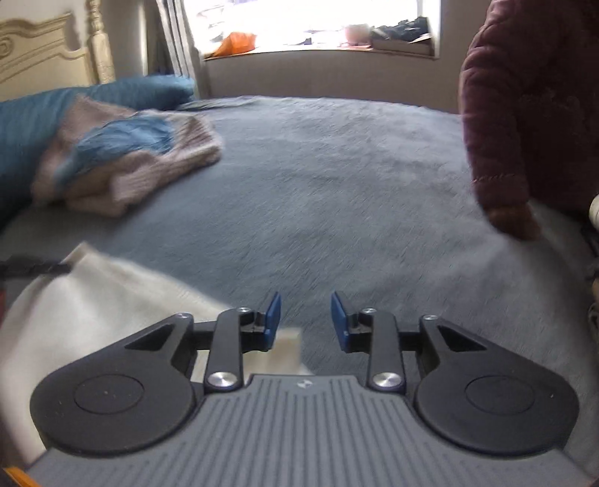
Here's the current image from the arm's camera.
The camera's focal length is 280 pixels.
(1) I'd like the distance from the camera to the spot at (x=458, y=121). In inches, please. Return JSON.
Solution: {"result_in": 25.7}
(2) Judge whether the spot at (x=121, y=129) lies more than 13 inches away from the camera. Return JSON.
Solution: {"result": true}
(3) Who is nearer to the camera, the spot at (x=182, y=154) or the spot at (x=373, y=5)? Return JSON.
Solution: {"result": "spot at (x=182, y=154)"}
